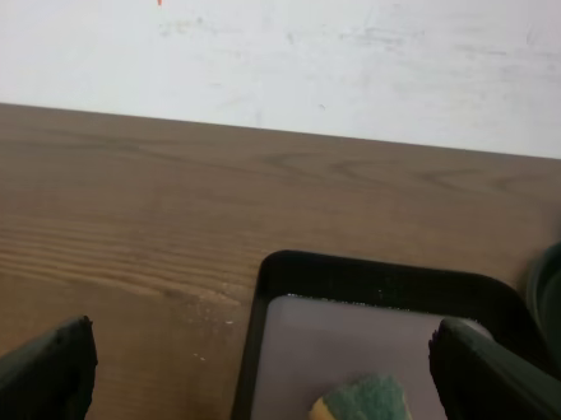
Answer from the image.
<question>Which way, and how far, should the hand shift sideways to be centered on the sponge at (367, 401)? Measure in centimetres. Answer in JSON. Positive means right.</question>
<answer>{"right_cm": 6.1}</answer>
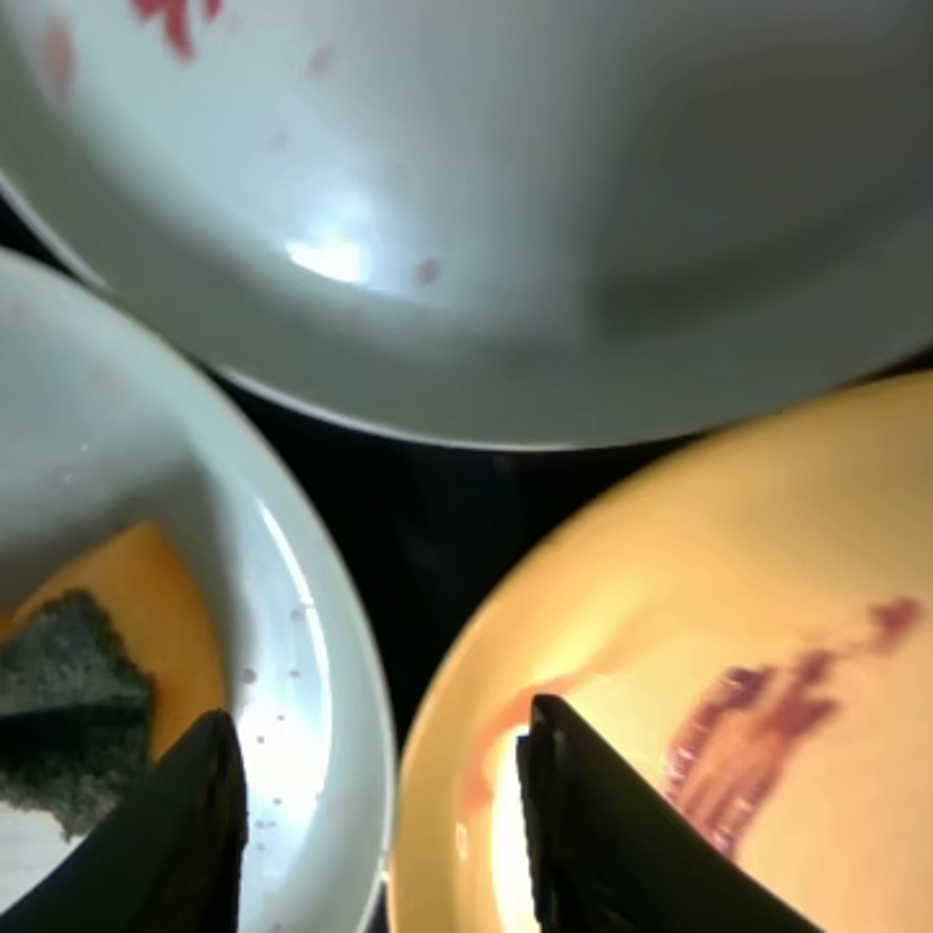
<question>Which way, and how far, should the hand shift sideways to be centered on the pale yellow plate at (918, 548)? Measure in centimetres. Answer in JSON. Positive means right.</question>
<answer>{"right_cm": 8.0}</answer>
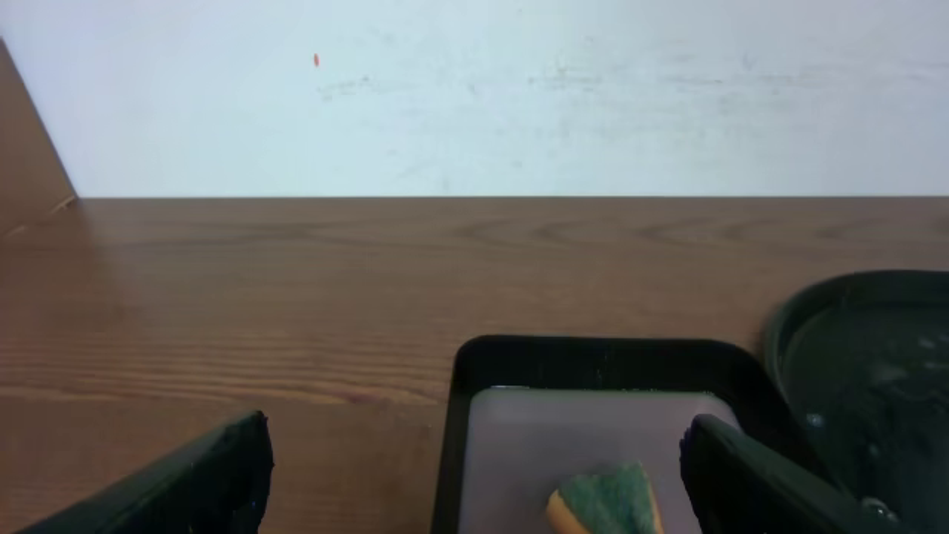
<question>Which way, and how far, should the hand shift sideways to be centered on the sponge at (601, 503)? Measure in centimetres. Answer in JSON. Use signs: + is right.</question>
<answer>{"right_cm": 5.7}</answer>
